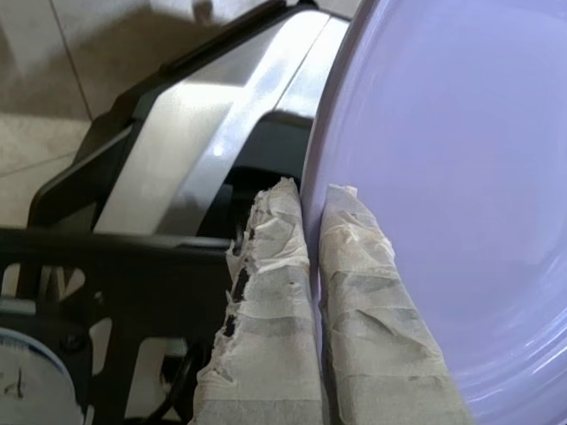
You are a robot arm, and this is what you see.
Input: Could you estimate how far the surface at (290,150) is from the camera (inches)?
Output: The depth is 20.5 in.
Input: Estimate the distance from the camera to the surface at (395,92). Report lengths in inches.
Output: I'd estimate 6.0 in.
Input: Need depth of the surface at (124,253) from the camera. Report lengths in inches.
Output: I'd estimate 9.7 in.
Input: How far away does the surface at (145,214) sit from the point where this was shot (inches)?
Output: About 19.0 in.
